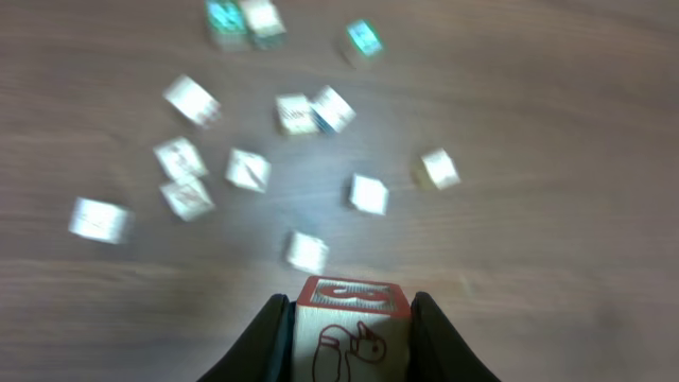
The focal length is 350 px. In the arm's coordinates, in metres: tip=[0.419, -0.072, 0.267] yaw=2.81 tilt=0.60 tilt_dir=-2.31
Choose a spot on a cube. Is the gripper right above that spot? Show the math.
Cube: at (352, 312)
Where the gripper would land: (337, 313)
Offset right in the image ~ 0.000 m
Offset up in the image ~ 0.004 m
Image right, in the arm's axes = (cos(yaw), sin(yaw)) = (cos(2.81), sin(2.81)) = (-0.946, 0.326)
Image up, in the arm's axes = (-sin(yaw), cos(yaw)) = (-0.326, -0.946)
Move = offset right * image right + offset up * image up = 0.000 * (-0.946, 0.326) + 0.004 * (-0.326, -0.946) = (-0.001, -0.004) m
Target = tip + move = (0.419, -0.072) + (-0.001, -0.004) = (0.418, -0.076) m
Length of the move = sqrt((-0.001)**2 + (-0.004)**2) = 0.004 m
Lined up (within 0.02 m)? 0.004 < 0.02, so yes
